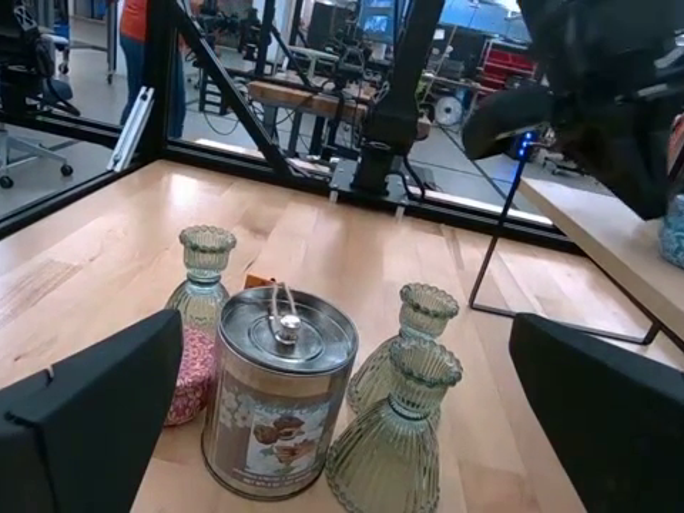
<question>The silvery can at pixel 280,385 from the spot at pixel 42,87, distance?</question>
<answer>28.9 in</answer>
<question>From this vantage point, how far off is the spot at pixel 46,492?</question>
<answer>2.3 in</answer>
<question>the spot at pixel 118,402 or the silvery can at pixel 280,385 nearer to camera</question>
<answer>the spot at pixel 118,402</answer>
